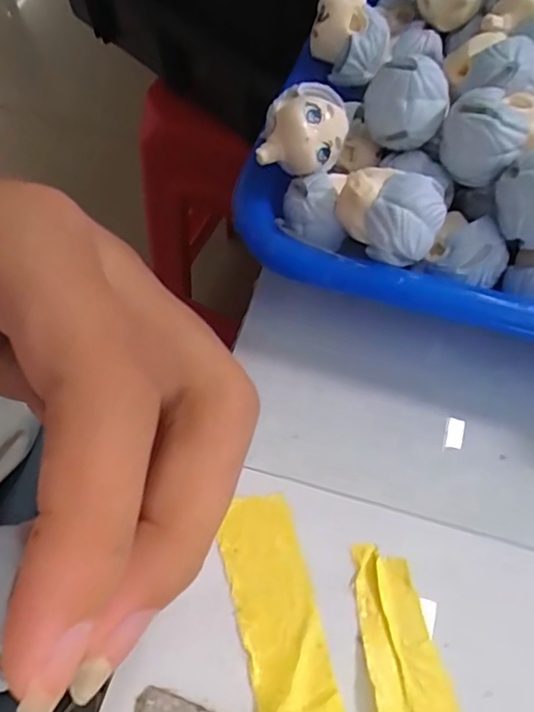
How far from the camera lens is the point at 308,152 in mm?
156

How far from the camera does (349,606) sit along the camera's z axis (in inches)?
5.54

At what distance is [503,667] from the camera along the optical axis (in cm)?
13.5

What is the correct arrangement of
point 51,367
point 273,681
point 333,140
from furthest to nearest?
point 333,140, point 273,681, point 51,367

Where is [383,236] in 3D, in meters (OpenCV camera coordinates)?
(0.030, -0.031, 0.149)

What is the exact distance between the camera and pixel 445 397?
0.543 feet

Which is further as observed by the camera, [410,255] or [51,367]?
[410,255]

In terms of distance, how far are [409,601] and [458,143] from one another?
0.122 metres

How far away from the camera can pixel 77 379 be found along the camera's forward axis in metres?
0.082

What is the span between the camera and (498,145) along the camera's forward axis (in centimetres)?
15.2

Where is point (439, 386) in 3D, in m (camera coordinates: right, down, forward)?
(0.050, 0.009, 0.166)

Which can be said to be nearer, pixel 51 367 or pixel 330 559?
pixel 51 367

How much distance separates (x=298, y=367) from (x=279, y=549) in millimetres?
54

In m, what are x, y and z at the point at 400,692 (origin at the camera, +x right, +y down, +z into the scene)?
(0.031, 0.079, 0.130)

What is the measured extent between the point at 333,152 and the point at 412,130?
0.077 ft

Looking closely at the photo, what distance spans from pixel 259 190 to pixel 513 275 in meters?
0.076

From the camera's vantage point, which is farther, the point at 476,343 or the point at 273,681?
the point at 476,343

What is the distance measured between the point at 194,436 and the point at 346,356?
8.4 centimetres

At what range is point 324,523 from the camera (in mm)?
152

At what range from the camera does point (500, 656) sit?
0.447 feet

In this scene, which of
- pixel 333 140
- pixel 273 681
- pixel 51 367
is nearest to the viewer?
pixel 51 367

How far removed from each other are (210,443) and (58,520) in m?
0.029

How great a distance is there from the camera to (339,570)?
0.145 metres
